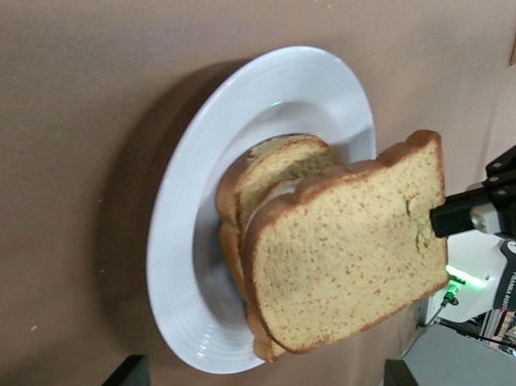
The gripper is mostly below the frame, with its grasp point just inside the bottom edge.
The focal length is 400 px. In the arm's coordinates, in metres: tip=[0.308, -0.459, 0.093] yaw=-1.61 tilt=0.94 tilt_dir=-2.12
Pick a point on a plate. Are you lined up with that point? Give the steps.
Plate: at (294, 88)
Where the gripper would land, going straight down: (165, 310)
Gap right in the picture ≈ 0.107 m
Gap up in the picture ≈ 0.096 m
Picture right, in the arm's axes = (cos(yaw), sin(yaw)) = (cos(-1.61), sin(-1.61)) = (-0.039, -0.999)
Picture up, in the arm's axes = (-sin(yaw), cos(yaw)) = (0.999, -0.039)
Move = gap right · picture right + gap up · picture up = 0.107 · (-0.039, -0.999) + 0.096 · (0.999, -0.039) = (0.092, -0.111) m
Goal = tip + move = (0.308, -0.459) + (0.092, -0.111) = (0.400, -0.570) m
Distance to move = √(0.092² + (-0.111)²) = 0.144 m
Lined up (within 0.02 m)? 0.144 ≥ 0.02, so no
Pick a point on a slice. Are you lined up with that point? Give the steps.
Slice: at (343, 251)
Where the gripper would land, going straight down: (165, 310)
Gap right in the picture ≈ 0.111 m
Gap up in the picture ≈ -0.005 m (as if seen from straight overhead; perspective puts the point's pixel above the landing spot)
Picture right, in the arm's axes = (cos(yaw), sin(yaw)) = (cos(-1.61), sin(-1.61)) = (-0.039, -0.999)
Picture up, in the arm's axes = (-sin(yaw), cos(yaw)) = (0.999, -0.039)
Move = gap right · picture right + gap up · picture up = 0.111 · (-0.039, -0.999) + (-0.005) · (0.999, -0.039) = (-0.009, -0.111) m
Goal = tip + move = (0.308, -0.459) + (-0.009, -0.111) = (0.299, -0.570) m
Distance to move = √((-0.009)² + (-0.111)²) = 0.111 m
Lined up (within 0.02 m)? 0.111 ≥ 0.02, so no
